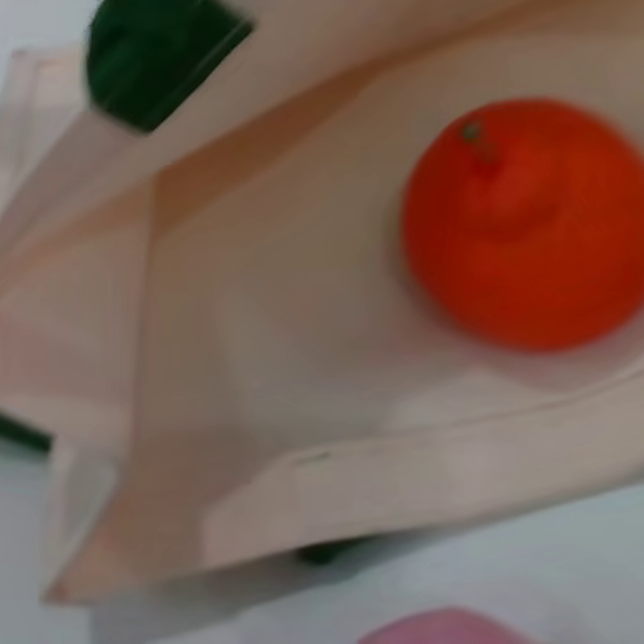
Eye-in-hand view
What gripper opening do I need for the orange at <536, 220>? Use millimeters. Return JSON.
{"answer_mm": 83}

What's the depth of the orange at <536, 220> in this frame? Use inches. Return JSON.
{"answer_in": 11.9}

